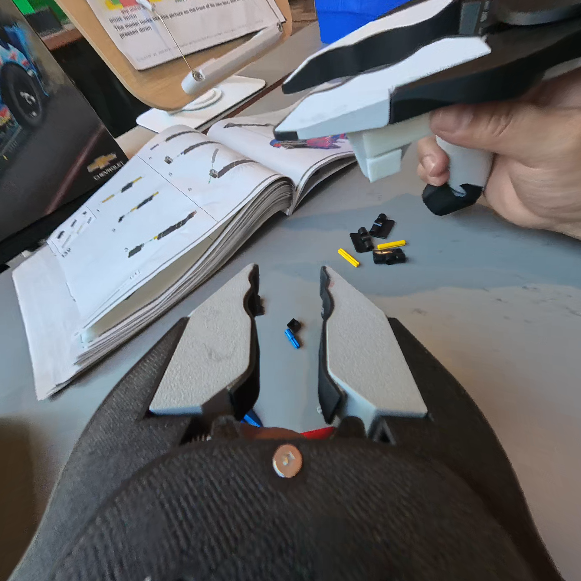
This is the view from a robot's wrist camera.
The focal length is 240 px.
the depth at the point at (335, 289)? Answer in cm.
It's roughly 11.0 cm from the lens.
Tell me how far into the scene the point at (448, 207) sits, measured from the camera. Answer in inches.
Close to 7.7 in.
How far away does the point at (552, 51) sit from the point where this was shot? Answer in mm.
Estimated at 93 mm.
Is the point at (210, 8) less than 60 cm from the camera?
Yes
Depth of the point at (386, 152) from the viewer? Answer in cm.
It's roughly 14.7 cm from the lens.
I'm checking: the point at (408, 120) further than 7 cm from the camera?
Yes
